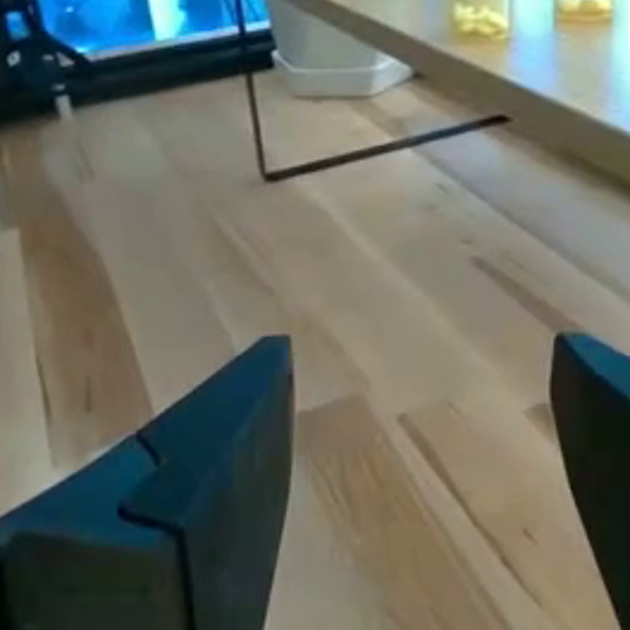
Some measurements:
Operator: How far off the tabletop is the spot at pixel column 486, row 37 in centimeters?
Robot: roughly 14.7 centimetres
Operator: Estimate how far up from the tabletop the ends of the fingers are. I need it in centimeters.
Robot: roughly 15.1 centimetres
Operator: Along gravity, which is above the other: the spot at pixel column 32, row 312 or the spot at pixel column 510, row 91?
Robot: the spot at pixel column 510, row 91
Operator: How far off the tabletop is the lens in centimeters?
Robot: roughly 22.1 centimetres
